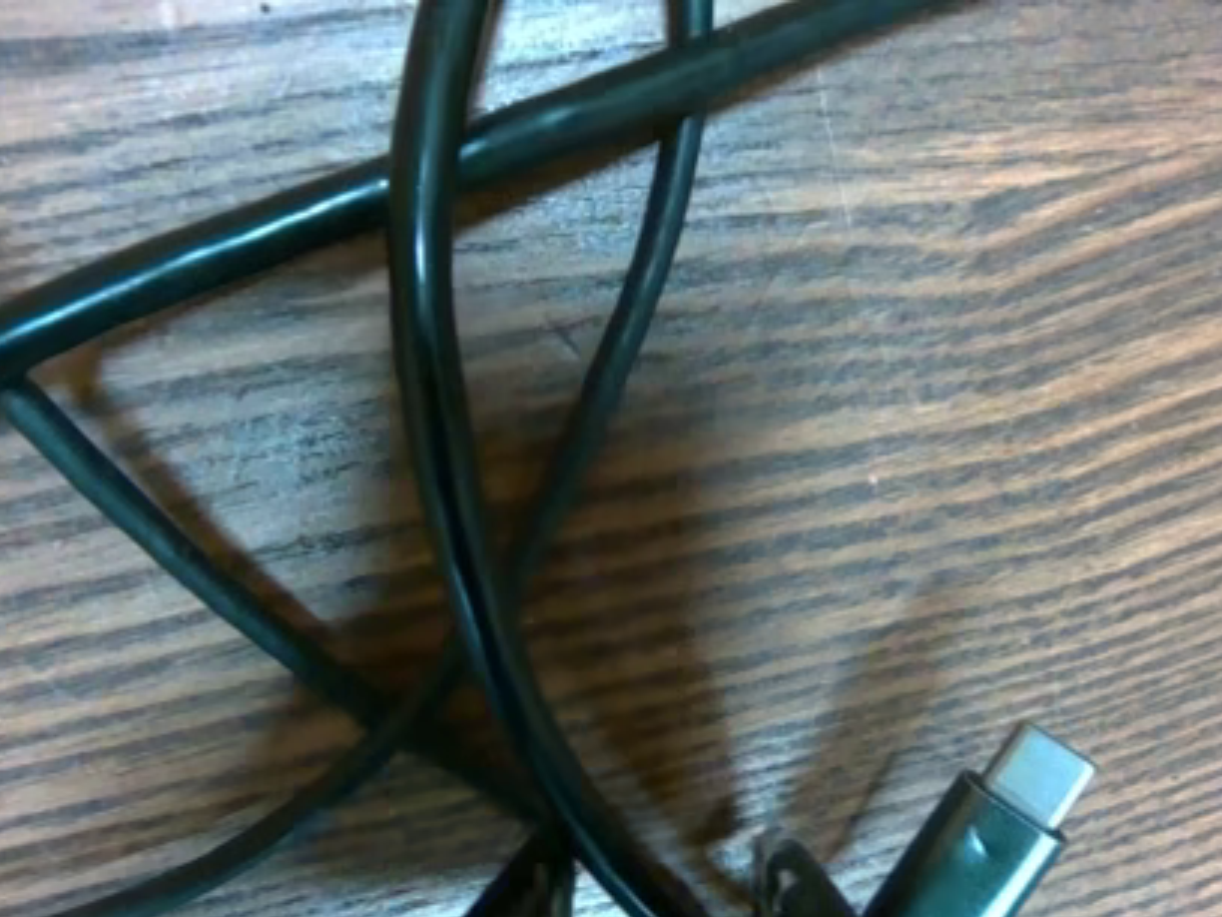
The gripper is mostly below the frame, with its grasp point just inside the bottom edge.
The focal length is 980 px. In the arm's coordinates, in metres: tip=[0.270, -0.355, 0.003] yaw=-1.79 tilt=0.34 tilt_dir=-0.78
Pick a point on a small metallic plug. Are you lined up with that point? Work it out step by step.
Small metallic plug: pixel (980, 855)
Where the gripper would land: (657, 847)
Gap right in the picture ≈ 0.026 m
Gap up in the picture ≈ 0.007 m
Picture right, in the arm's axes = (cos(yaw), sin(yaw)) = (cos(-1.79), sin(-1.79)) = (-0.217, -0.976)
Picture up, in the arm's axes = (-sin(yaw), cos(yaw)) = (0.976, -0.217)
Move = gap right × picture right + gap up × picture up = 0.026 × (-0.217, -0.976) + 0.007 × (0.976, -0.217) = (0.001, -0.027) m
New position = tip + move = (0.270, -0.355) + (0.001, -0.027) = (0.271, -0.382) m
Length of the move = √(0.001² + (-0.027)²) = 0.027 m
Lined up (within 0.02 m)? 0.027 ≥ 0.02, so no
